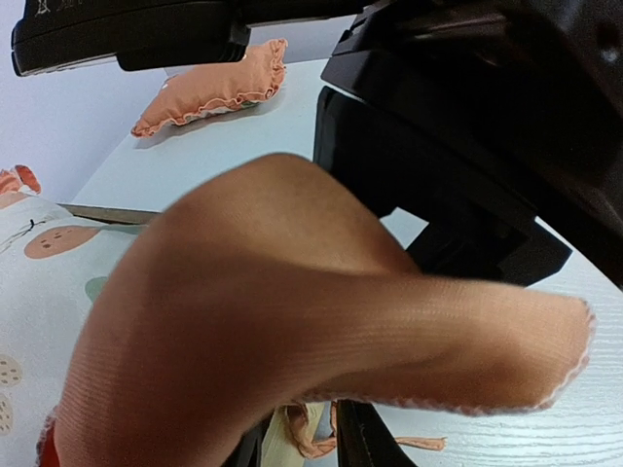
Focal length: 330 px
The camera sees pixel (x=118, y=27) at a depth of 0.045 m.
Pixel (x=270, y=208) sits 0.057 m from the camera.
The Euclidean distance from pixel (x=118, y=27) to pixel (x=246, y=133) measures 0.379 m.
